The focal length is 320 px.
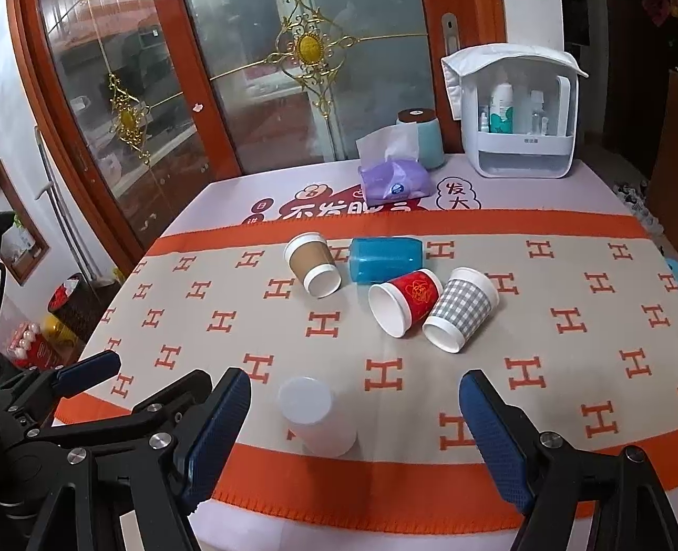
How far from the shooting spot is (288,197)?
2.610 feet

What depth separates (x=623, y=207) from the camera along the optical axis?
0.527 m

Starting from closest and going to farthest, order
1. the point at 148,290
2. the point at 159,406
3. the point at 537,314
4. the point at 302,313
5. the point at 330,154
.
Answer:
1. the point at 159,406
2. the point at 537,314
3. the point at 302,313
4. the point at 148,290
5. the point at 330,154

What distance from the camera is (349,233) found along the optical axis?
62.8 centimetres

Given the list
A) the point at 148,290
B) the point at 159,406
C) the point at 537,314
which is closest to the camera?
the point at 159,406

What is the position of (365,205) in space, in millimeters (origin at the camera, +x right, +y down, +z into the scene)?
(56, -153, 695)

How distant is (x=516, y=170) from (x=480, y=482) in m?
0.686

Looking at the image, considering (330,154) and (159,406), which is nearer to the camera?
(159,406)

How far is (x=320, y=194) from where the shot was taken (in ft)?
2.536

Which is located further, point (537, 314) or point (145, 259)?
point (145, 259)

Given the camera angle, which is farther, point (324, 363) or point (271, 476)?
point (324, 363)

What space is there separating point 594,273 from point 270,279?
0.576 meters

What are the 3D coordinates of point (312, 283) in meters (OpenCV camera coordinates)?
(-0.039, 0.012, 0.489)

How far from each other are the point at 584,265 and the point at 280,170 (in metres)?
0.850

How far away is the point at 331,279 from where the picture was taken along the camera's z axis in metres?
0.498

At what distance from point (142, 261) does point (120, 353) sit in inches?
12.17

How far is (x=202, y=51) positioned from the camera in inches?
28.74

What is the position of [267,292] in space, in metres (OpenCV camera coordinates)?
(-0.123, 0.029, 0.550)

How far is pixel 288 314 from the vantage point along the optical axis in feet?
1.651

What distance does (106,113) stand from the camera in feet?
3.001

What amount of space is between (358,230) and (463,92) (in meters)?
0.420

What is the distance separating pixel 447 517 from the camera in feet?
0.810

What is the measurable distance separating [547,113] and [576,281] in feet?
1.360
